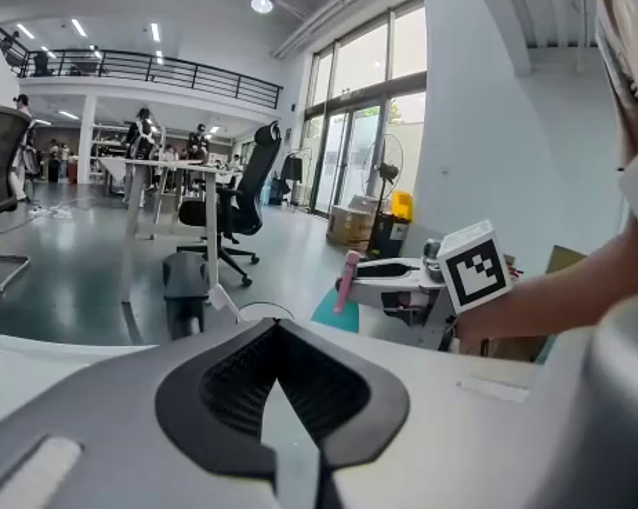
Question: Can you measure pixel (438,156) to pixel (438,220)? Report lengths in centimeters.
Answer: 76.5cm

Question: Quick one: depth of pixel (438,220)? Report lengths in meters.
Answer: 2.386m

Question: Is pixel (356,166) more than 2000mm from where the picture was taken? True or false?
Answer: True

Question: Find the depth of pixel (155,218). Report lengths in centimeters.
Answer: 146.1cm

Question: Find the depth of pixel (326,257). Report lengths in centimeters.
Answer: 227.0cm

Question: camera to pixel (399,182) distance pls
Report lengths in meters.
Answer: 3.029m

